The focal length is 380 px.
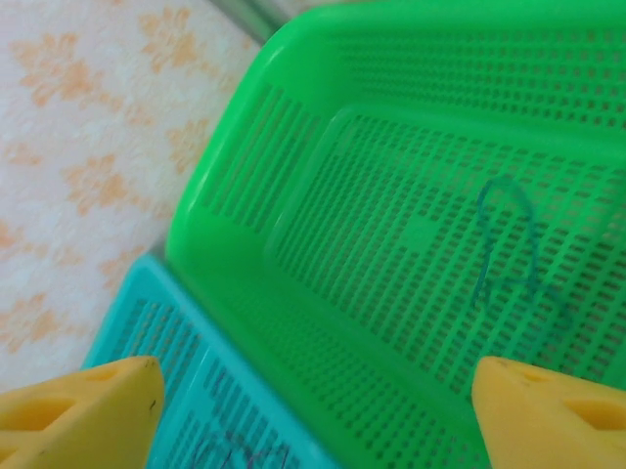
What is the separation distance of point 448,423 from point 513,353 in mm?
59

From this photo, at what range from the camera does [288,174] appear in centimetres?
39.7

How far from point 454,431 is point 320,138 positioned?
0.290 metres

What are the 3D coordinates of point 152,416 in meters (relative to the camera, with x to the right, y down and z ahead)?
(-0.039, 0.044, 0.090)

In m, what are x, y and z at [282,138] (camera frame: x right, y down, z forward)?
(-0.035, -0.093, 0.383)

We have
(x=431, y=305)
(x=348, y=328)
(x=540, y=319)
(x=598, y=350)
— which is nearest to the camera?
(x=598, y=350)

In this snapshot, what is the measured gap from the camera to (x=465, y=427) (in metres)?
0.230

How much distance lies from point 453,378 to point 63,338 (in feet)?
1.168

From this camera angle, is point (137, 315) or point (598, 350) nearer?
point (598, 350)

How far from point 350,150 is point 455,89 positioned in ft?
0.386

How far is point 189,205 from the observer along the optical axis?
35.4cm

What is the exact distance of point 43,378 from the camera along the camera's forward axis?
1.212ft

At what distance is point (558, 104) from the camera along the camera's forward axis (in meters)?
0.235

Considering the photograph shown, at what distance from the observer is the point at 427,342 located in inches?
10.54

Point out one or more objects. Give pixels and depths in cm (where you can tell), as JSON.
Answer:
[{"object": "teal-green cable", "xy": [532, 248]}, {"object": "green basket", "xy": [293, 293], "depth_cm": 35.2}]

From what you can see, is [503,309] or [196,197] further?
[196,197]

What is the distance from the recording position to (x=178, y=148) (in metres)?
0.374

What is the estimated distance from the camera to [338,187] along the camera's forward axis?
370 mm
